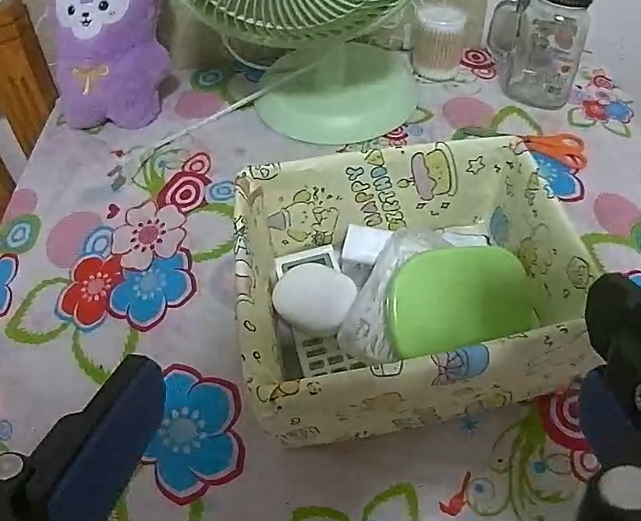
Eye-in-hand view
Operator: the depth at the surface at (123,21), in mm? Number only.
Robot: 439
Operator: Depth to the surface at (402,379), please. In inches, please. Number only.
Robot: 9.0
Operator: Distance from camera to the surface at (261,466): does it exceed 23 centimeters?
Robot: Yes.
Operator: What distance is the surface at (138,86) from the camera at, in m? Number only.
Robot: 0.482
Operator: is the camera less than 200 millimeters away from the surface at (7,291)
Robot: No.
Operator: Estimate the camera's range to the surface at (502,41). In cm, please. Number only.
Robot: 47.6
